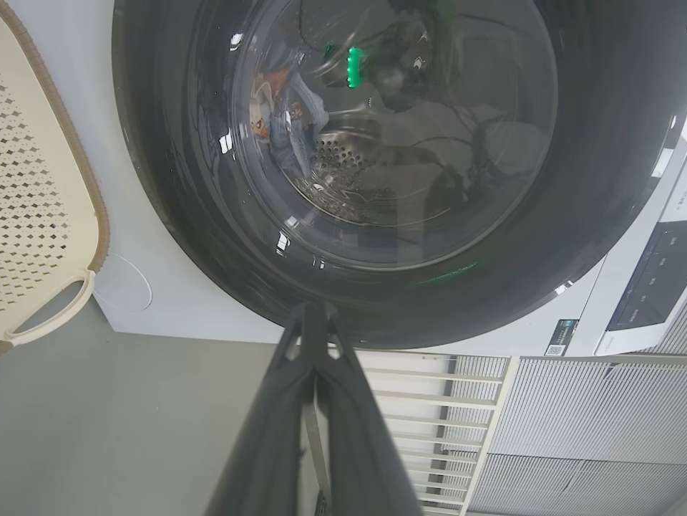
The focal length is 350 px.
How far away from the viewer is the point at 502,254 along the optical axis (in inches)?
13.50

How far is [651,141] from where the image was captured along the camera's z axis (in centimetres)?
24.4

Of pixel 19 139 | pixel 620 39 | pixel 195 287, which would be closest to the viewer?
pixel 620 39

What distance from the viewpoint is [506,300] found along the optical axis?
353mm

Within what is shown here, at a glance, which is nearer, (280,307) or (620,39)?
(620,39)

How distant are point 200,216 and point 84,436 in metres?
0.405

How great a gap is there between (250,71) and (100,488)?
2.041 feet

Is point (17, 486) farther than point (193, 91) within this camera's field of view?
Yes

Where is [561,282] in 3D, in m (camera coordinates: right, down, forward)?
(0.200, 0.023, 0.329)

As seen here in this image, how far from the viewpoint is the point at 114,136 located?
13.05 inches

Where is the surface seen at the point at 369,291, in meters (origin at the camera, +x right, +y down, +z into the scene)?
(0.029, 0.036, 0.385)

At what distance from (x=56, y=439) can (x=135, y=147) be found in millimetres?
409

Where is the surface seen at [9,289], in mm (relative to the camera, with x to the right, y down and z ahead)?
(-355, 35, 342)

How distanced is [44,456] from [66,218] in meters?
0.309

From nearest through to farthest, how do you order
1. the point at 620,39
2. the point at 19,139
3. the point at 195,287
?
the point at 620,39
the point at 19,139
the point at 195,287

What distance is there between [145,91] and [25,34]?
11.8 cm

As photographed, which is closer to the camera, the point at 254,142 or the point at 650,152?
the point at 650,152

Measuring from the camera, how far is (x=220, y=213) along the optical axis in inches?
13.12

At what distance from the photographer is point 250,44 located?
289 mm

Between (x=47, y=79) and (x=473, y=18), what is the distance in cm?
37.6

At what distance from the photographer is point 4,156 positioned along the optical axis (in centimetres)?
32.5

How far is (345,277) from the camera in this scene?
38.8 cm

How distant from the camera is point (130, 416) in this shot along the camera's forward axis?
56.5cm
